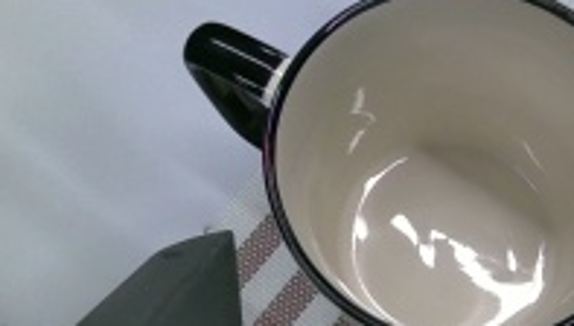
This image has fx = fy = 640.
So which is further, point x=490, y=286 or point x=499, y=45? Tell me briefly.

Point x=490, y=286 is further.

Estimate depth: point x=380, y=199. Tell me briefly.

The camera is 234 mm from point x=380, y=199.

Is the camera closer to point x=85, y=266 than to point x=316, y=164? True or false?

false

Of point x=455, y=280 and point x=543, y=123, which is a longer way from the camera? Tell me briefly.

The farther one is point x=455, y=280.

distance from point x=543, y=123 to point x=490, y=286? Tell me briefly.

Looks like 64 mm.

